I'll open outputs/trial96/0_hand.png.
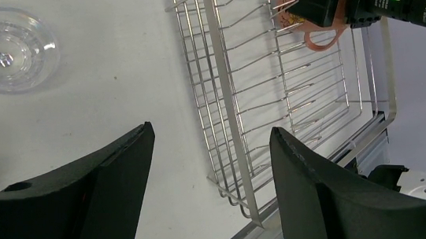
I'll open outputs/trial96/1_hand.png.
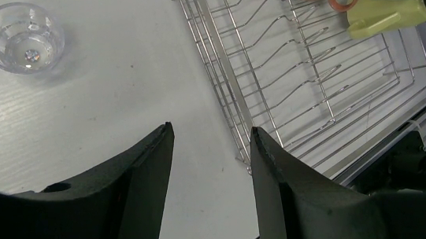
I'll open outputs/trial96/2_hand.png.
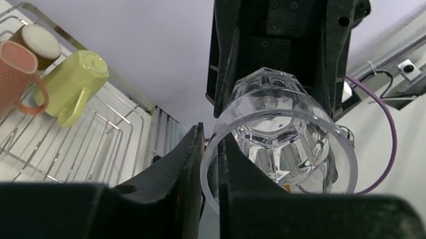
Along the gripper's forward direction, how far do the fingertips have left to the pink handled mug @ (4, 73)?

17.9cm

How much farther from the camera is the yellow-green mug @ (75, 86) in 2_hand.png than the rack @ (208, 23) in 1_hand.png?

18.1cm

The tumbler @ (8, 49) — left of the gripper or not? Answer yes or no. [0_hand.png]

yes

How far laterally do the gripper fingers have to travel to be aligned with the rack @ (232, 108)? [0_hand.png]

right 1.4cm

